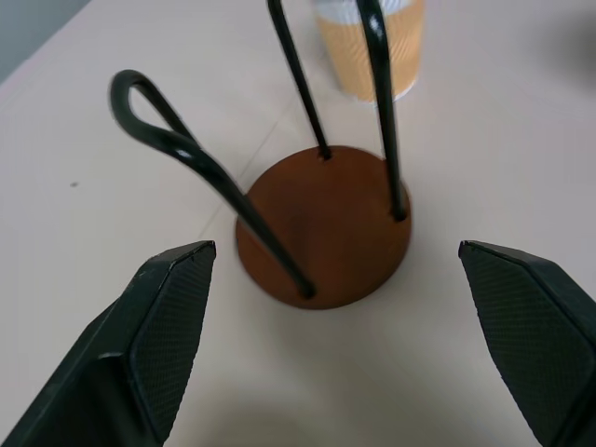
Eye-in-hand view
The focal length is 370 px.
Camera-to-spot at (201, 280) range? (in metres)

The camera is 0.093 meters from the spot at (201, 280).

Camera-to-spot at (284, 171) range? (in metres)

The camera is 0.250 meters from the spot at (284, 171).

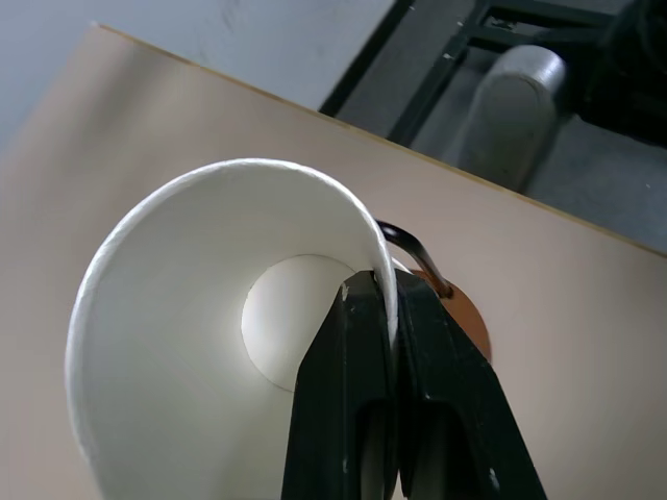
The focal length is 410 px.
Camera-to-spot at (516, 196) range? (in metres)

The camera is 0.259 meters from the spot at (516, 196).

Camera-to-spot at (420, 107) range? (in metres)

The camera is 0.946 meters from the spot at (420, 107).

